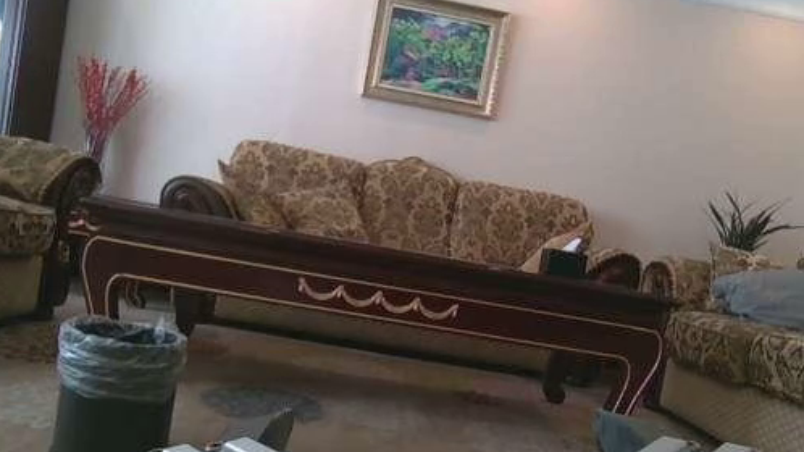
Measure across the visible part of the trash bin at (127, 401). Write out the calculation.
Physical size ≈ 20.3 cm
Endpoints: (59, 393), (171, 407)
Size in pixels = sqrt((171 - 59)^2 + (407 - 393)^2) = 113 px
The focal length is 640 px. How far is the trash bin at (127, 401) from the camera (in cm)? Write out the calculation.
Depth = focal length * physical size / size in pixels = 640 * 20.3 / 113 = 115.0 cm
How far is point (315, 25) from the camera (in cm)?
376.7
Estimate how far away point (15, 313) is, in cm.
221.4
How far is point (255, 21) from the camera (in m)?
3.754
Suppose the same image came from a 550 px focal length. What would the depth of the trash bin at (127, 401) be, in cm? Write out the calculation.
Depth = focal length * physical size / size in pixels = 550 * 20.3 / 113 = 98.8 cm
